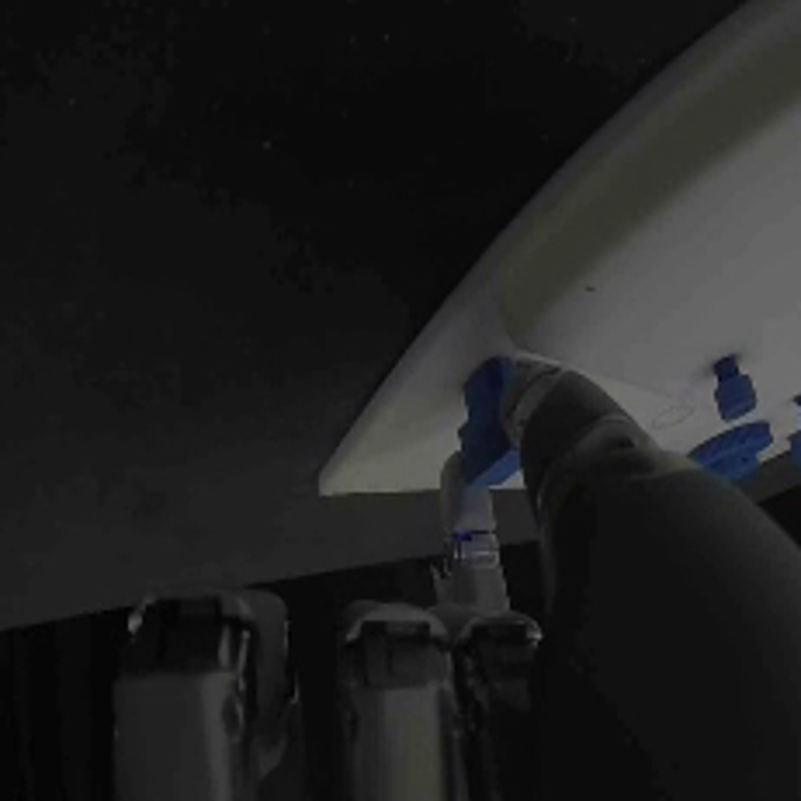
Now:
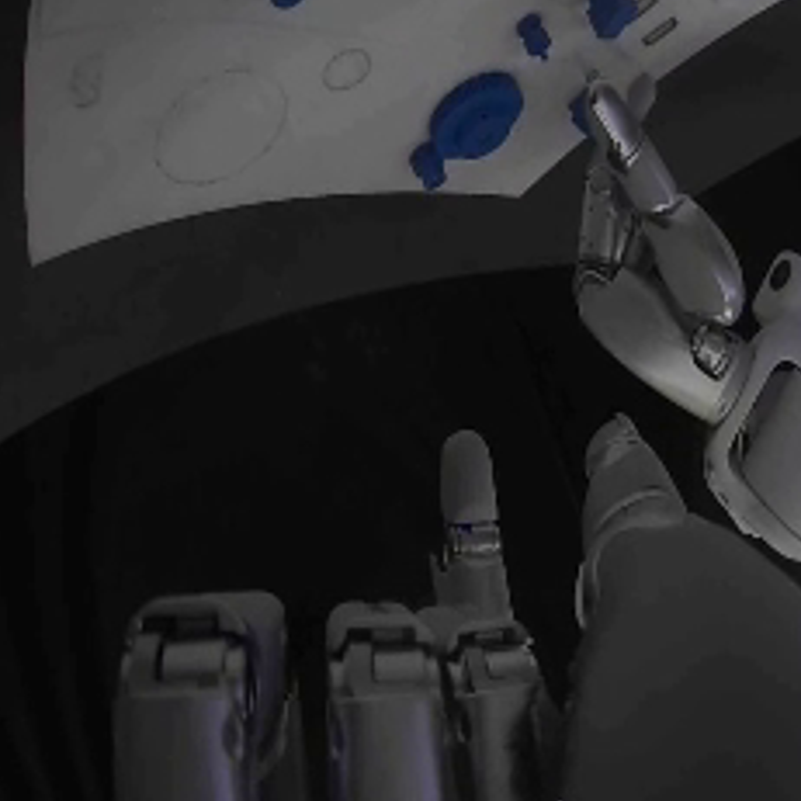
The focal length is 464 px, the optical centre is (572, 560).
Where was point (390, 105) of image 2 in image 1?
[678, 436]
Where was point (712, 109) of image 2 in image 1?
out of view
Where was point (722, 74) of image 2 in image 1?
out of view
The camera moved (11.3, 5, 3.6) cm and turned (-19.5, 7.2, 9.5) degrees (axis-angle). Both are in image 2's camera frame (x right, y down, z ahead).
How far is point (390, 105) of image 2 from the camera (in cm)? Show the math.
Match in image 1: (678, 436)
Lens distortion: too large to triangulate
Depth ≈ 19.7 cm
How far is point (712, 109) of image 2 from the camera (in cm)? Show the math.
Match in image 1: out of view, so can't triangulate
Depth ≈ 38.6 cm
